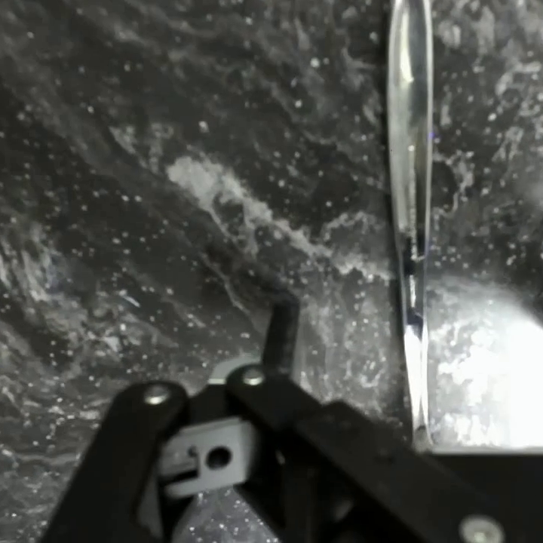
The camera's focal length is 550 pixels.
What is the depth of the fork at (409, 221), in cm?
14.5
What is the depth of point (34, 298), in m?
0.151
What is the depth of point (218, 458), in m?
0.114
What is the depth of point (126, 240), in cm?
14.8
